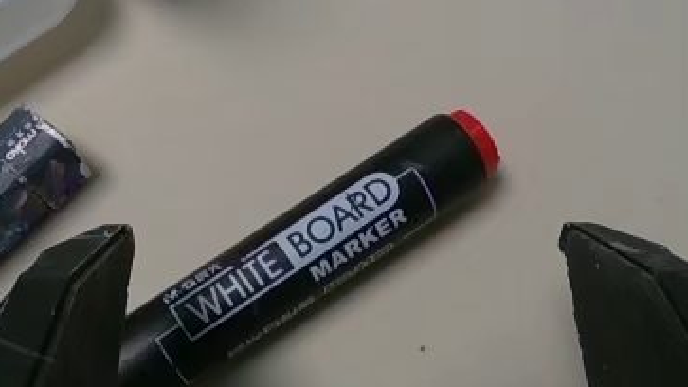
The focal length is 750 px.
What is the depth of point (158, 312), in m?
0.140
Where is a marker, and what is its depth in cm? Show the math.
Pixel: (300, 257)
Opposite edges: (262, 227), (314, 305)
Size in the image = √((314 - 262)² + (305 - 227)²) = 94 px
Actual size ≈ 1.8 cm
Depth = focal length · actual size / size in the image = 750 · 1.8 / 94 = 14.4 cm
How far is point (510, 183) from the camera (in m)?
0.163
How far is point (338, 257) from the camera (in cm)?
14.4
